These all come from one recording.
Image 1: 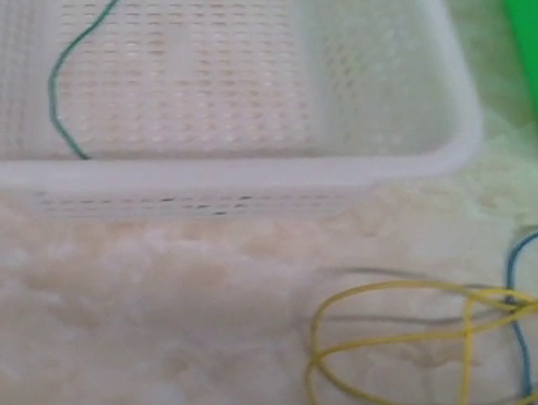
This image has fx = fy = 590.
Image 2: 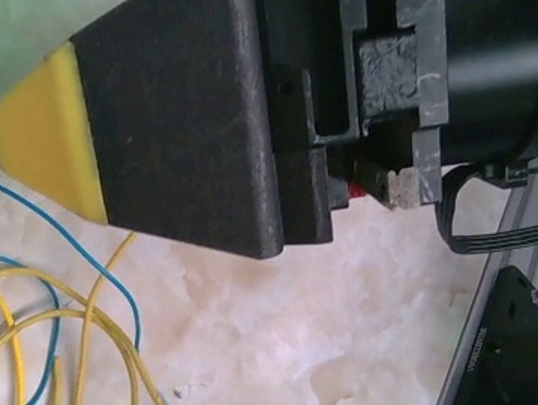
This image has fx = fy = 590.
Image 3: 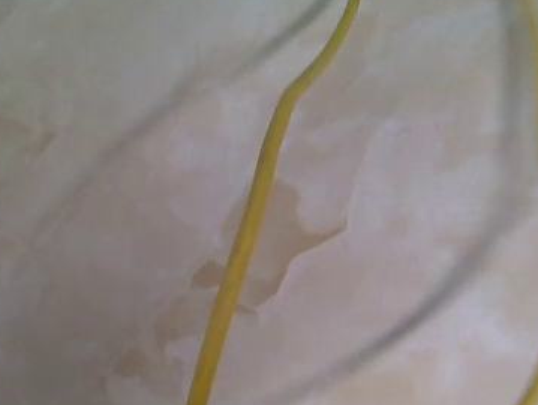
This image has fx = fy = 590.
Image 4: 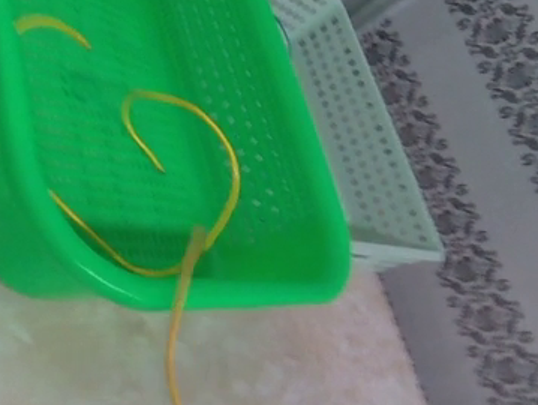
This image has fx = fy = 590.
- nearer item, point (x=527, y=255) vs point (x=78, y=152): point (x=78, y=152)
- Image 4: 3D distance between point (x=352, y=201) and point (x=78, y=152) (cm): 37.7
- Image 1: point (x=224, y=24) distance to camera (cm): 44.4
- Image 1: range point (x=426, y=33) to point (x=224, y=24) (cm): 17.3
